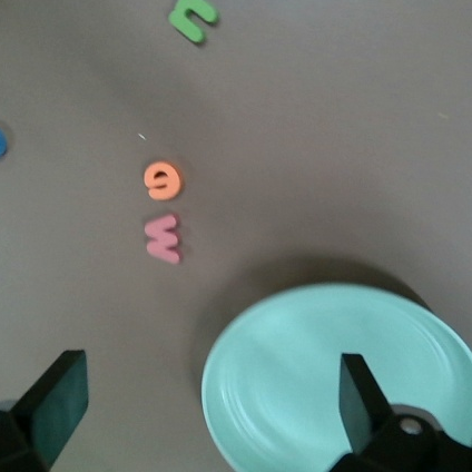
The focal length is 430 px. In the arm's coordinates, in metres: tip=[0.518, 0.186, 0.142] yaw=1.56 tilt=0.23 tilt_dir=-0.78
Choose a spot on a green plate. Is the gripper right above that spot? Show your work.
Green plate: at (331, 377)
Going straight down, the gripper lands at: (260, 234)
Error right in the image ≈ 0.053 m
Error up in the image ≈ -0.108 m
Image right, in the arm's axes = (cos(yaw), sin(yaw)) = (cos(1.56), sin(1.56)) = (0.011, 1.000)
Image up, in the arm's axes = (-sin(yaw), cos(yaw)) = (-1.000, 0.011)
Move = error right * image right + error up * image up = 0.053 * (0.011, 1.000) + (-0.108) * (-1.000, 0.011) = (0.109, 0.052) m
Goal = tip + move = (0.518, 0.186) + (0.109, 0.052) = (0.627, 0.238) m
Distance to move = sqrt(0.109^2 + 0.052^2) = 0.121 m
Lined up (within 0.02 m)? 0.121 >= 0.02, so no
